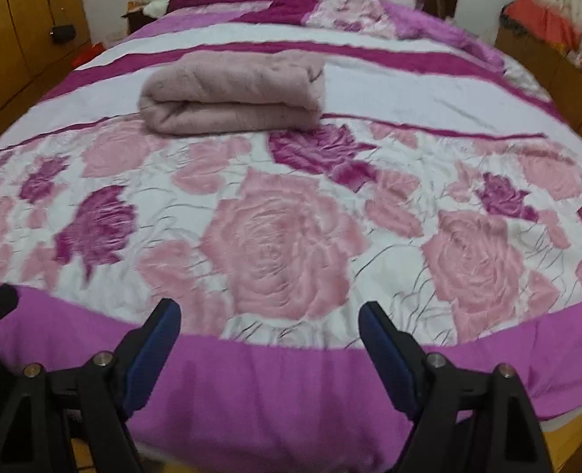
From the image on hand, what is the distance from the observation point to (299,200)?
232 millimetres

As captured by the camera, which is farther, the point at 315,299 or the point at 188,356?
the point at 315,299

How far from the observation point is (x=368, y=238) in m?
0.215

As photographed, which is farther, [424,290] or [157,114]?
[157,114]

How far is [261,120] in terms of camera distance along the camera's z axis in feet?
0.930

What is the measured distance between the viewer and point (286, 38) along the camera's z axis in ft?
1.794

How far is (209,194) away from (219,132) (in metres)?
0.101

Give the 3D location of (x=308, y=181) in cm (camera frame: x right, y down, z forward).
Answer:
(1.7, -5.1, 24.7)

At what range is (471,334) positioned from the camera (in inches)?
6.79

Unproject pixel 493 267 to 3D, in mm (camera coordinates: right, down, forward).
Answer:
(186, 28, 196)

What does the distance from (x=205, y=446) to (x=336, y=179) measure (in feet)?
0.805

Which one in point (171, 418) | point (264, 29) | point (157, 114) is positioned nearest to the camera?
point (171, 418)

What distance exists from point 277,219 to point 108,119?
1.037 ft

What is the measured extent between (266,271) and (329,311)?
5.4 cm

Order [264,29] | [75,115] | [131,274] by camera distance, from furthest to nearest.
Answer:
[264,29] → [75,115] → [131,274]

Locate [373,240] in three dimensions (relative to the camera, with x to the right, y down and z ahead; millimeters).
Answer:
(67, 4, 214)

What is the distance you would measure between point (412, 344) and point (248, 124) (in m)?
0.275

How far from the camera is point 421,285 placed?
0.635 ft

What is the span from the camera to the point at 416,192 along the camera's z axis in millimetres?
246

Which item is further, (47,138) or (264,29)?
(264,29)

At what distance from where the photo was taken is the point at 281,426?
0.143 m

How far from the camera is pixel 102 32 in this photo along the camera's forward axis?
140.3 centimetres

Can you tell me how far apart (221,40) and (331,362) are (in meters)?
0.742
